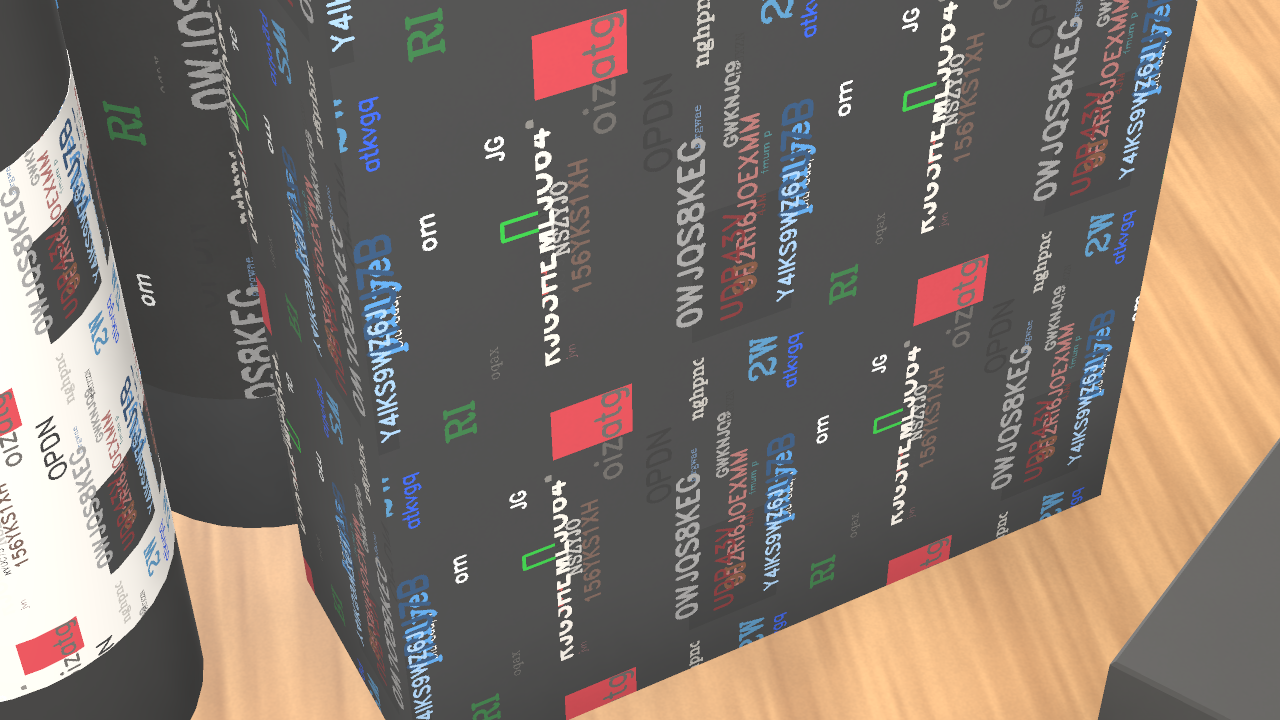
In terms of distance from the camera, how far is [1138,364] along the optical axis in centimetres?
51.3

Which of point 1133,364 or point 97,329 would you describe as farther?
point 1133,364

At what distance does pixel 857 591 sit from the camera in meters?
0.453

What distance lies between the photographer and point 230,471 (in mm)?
461

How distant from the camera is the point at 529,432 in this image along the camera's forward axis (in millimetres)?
372

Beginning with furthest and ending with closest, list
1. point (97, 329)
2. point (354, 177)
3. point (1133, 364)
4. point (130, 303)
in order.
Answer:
point (1133, 364)
point (130, 303)
point (97, 329)
point (354, 177)

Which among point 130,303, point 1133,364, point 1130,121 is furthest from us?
point 1133,364

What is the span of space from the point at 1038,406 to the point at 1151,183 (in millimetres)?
56

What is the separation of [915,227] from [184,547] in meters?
0.187

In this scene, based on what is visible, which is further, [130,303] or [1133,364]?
[1133,364]

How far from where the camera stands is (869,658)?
1.451 feet

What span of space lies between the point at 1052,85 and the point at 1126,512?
129 millimetres

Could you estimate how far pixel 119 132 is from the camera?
403 millimetres

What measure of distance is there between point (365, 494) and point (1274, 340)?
10.05 inches

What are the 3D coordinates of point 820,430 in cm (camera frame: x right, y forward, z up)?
(3.6, 41.3, -1.4)

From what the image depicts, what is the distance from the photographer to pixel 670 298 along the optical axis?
0.369 meters

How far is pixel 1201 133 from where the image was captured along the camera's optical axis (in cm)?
58.7

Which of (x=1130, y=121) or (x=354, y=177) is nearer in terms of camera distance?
(x=354, y=177)

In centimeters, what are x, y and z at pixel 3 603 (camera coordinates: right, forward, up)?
(-11.4, 37.0, -4.4)

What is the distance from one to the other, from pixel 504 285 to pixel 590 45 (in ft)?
0.149

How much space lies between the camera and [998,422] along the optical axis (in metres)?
0.441

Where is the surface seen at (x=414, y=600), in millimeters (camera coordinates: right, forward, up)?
(-42, 384, -45)

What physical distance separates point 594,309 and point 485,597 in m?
0.066
